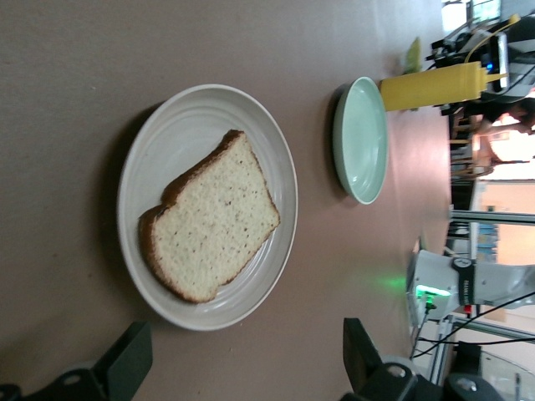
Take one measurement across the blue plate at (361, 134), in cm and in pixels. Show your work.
Actual span ≈ 19.5 cm
Edges: (360, 78), (360, 201)
Span in the image = 201 − 78 = 123 px
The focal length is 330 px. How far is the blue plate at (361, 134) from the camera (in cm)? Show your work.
Distance = focal length × actual span ÷ span in the image = 330 × 19.5 ÷ 123 = 52.3 cm
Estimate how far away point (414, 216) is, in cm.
92.0
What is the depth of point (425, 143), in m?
1.022
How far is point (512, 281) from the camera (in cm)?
79.1
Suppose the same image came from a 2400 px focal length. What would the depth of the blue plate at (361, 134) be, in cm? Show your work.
Distance = focal length × actual span ÷ span in the image = 2400 × 19.5 ÷ 123 = 380.5 cm
